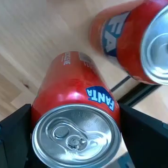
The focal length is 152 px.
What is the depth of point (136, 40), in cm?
10.2
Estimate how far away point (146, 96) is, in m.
0.286
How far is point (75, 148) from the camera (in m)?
0.089
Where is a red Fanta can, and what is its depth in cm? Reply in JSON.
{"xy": [75, 116], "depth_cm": 8.2}
